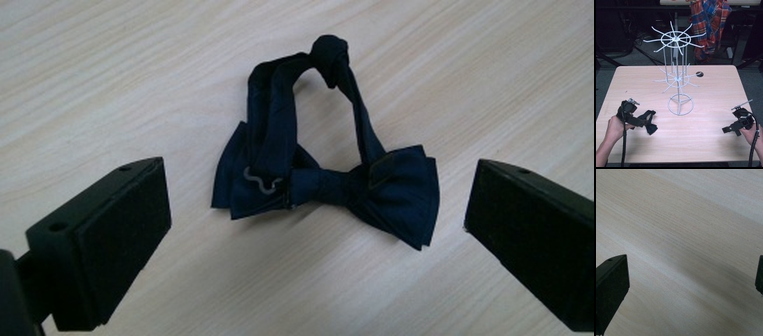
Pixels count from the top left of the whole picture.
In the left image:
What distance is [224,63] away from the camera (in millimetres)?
175

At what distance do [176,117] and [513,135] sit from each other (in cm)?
19.6

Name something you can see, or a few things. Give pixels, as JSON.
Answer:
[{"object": "dark bow tie", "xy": [329, 174]}]

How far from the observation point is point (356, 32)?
0.184 m

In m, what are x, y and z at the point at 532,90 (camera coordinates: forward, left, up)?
(0.186, -0.145, 0.048)

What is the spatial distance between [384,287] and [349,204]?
0.159ft

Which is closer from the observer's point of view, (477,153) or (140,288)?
(140,288)

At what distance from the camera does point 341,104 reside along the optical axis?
17.6 cm

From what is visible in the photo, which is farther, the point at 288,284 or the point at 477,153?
the point at 477,153

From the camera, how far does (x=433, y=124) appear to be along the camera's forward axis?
17.8 centimetres

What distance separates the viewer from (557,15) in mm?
196

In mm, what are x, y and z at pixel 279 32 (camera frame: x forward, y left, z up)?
(181, 11, 81)

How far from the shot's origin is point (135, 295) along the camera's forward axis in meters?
0.150

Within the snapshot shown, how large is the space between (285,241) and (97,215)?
0.350 feet

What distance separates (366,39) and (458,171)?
0.312 feet

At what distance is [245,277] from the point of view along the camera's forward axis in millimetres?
155

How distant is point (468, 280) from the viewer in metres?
0.163

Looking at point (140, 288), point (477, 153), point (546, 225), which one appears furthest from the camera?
point (477, 153)
